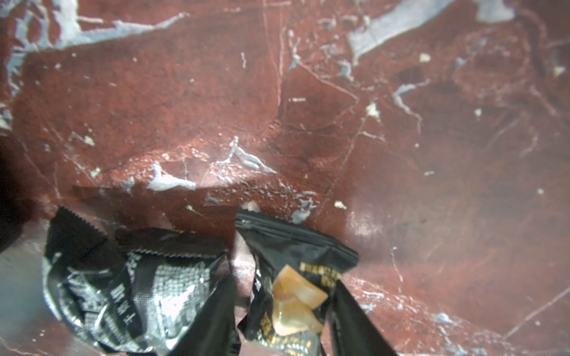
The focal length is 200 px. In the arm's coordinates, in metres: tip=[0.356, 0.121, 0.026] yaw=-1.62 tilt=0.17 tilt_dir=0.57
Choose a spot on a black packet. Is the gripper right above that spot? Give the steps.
Black packet: pixel (129, 295)
Where the gripper would land: (284, 265)
Gap right in the image ~ -0.069 m
Gap up in the image ~ -0.001 m
Image right, in the arm's axes = (cos(yaw), sin(yaw)) = (cos(-1.62), sin(-1.62)) = (-0.049, -0.999)
Image up, in the arm's axes = (-sin(yaw), cos(yaw)) = (0.999, -0.049)
Move = gap right * image right + gap up * image up = -0.069 * (-0.049, -0.999) + (-0.001) * (0.999, -0.049) = (0.002, 0.069) m
Target = tip + move = (0.356, 0.121) + (0.002, 0.069) = (0.358, 0.190) m
Distance to move = sqrt(0.002**2 + 0.069**2) = 0.069 m
Lined up (within 0.02 m)? 0.069 >= 0.02, so no
